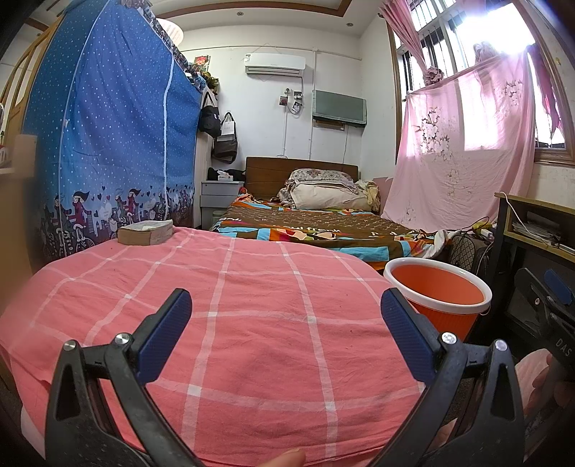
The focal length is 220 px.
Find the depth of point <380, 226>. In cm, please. Around 142.8cm
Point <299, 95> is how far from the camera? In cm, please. Around 249.6cm
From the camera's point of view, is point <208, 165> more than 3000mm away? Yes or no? No
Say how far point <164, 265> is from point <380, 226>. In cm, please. Around 141.5cm
